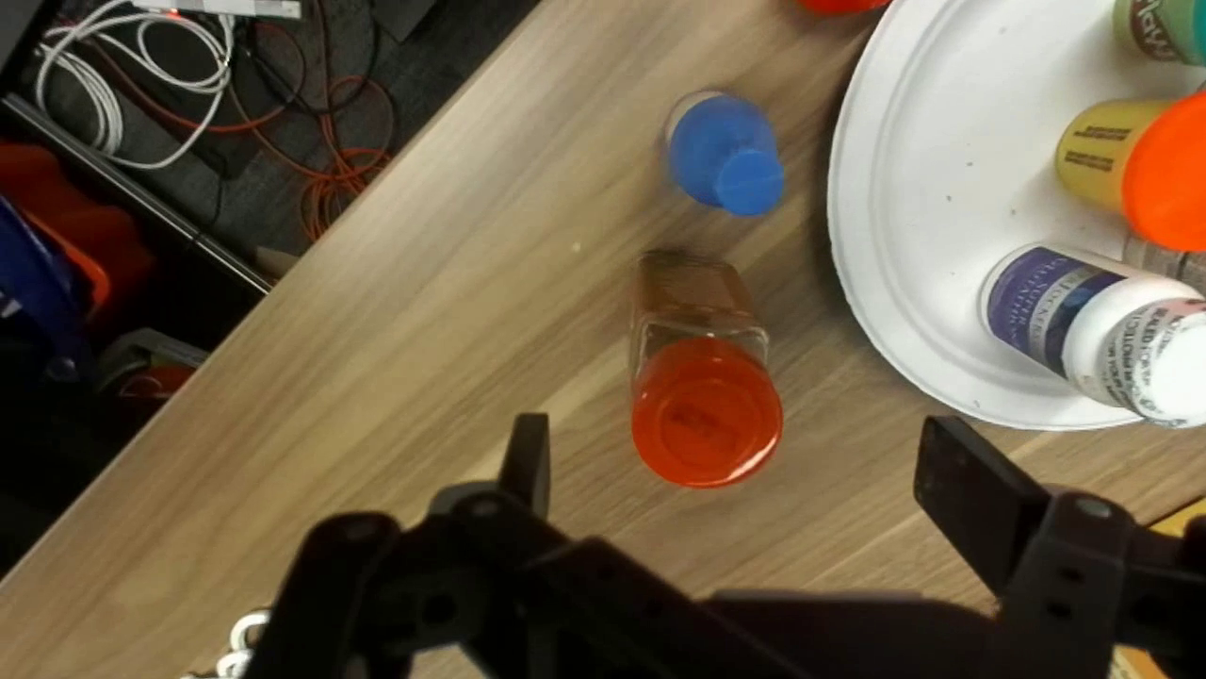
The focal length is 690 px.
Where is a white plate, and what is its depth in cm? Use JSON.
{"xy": [982, 72], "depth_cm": 25.8}
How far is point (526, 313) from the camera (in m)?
0.302
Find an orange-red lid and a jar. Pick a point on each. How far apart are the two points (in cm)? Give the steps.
Orange-red lid: pixel (705, 408), depth: about 19.7 cm
Jar: pixel (1095, 317), depth: about 22.8 cm
Gap in the image plane: about 13.6 cm
Depth gap = 22.8 - 19.7 = 3.1 cm
Distance = sqrt(gap in the image plane^2 + depth gap^2) = sqrt(13.6^2 + 3.1^2) = 13.9 cm
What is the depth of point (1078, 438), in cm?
32.0
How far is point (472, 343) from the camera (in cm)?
30.8
